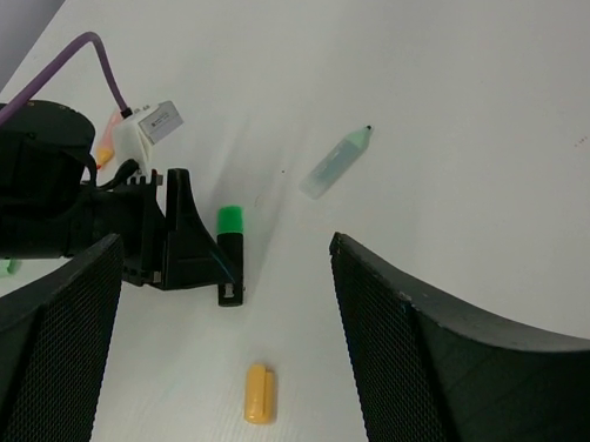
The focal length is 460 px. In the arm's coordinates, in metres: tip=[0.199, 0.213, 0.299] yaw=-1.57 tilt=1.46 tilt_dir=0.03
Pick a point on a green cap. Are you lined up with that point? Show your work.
Green cap: at (230, 215)
Going straight down, the gripper lands at: (341, 392)
Error right in the picture: about -0.088 m
Error up in the picture: about 0.176 m
Picture right, in the arm's axes = (cos(yaw), sin(yaw)) = (cos(-1.57), sin(-1.57)) = (0.001, -1.000)
Picture up, in the arm's axes = (-sin(yaw), cos(yaw)) = (1.000, 0.001)
Move = error right * picture right + error up * picture up = -0.088 * (0.001, -1.000) + 0.176 * (1.000, 0.001) = (0.176, 0.088) m
New position = tip + move = (0.199, 0.213) + (0.176, 0.088) = (0.375, 0.301) m
Length of the move = sqrt(0.176^2 + 0.088^2) = 0.197 m
Lined up (within 0.02 m)? 0.197 >= 0.02, so no
